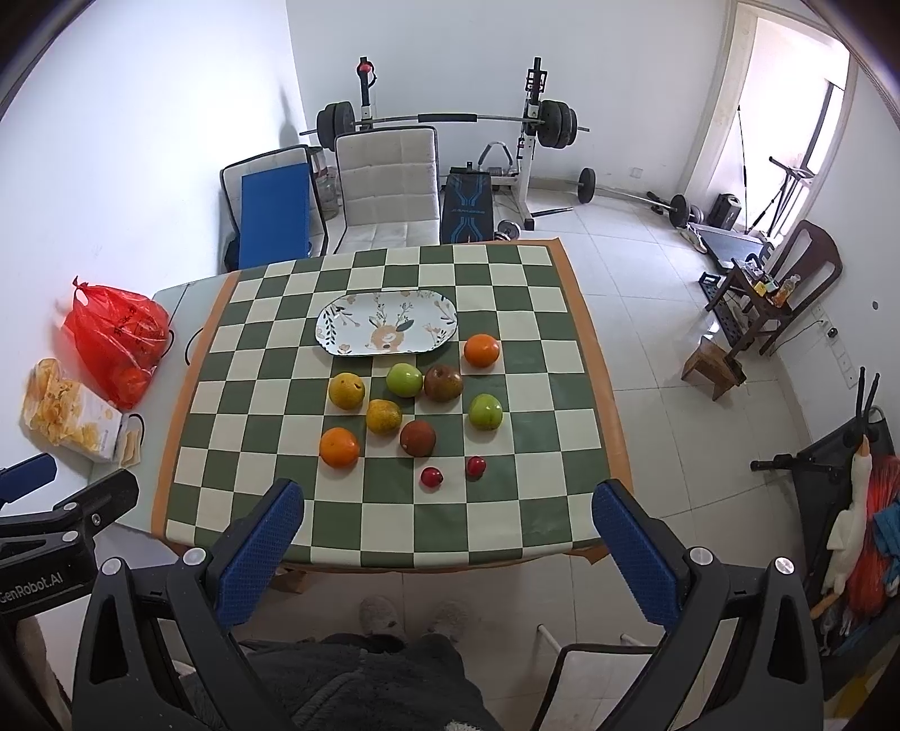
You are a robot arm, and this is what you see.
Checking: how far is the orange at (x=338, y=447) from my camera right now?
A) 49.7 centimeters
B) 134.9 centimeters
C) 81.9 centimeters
A)
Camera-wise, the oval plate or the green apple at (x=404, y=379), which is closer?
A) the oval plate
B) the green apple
B)
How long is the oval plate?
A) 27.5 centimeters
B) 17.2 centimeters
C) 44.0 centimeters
A)
